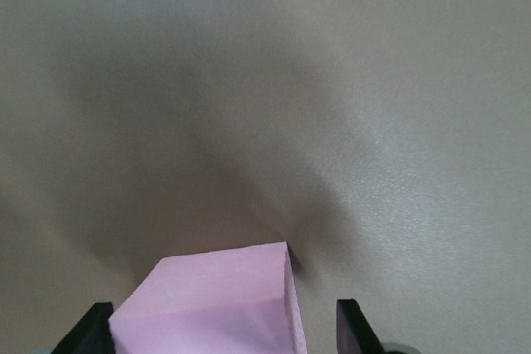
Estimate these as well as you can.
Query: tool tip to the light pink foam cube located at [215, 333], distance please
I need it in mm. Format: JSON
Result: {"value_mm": 40}
